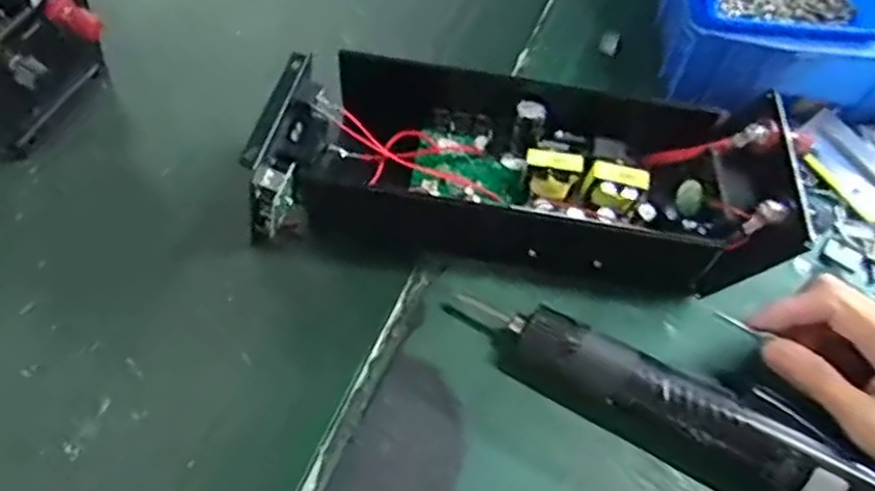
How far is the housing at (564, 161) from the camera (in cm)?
44.7
